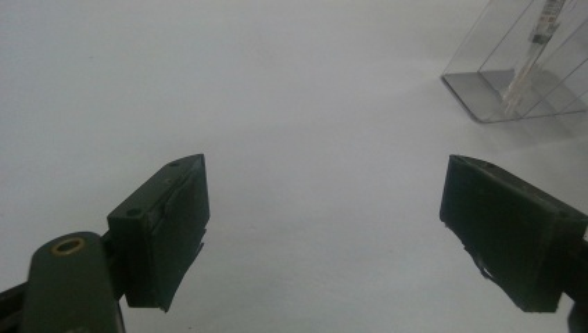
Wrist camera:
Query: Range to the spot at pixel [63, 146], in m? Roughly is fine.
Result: about 0.16 meters
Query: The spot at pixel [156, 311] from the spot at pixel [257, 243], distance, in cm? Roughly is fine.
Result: about 5 centimeters
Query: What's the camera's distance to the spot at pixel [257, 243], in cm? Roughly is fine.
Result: about 15 centimeters
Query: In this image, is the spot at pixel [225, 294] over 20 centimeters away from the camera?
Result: nope
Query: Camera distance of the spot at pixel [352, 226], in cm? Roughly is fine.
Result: about 16 centimeters
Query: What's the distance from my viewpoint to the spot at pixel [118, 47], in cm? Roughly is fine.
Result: about 22 centimeters
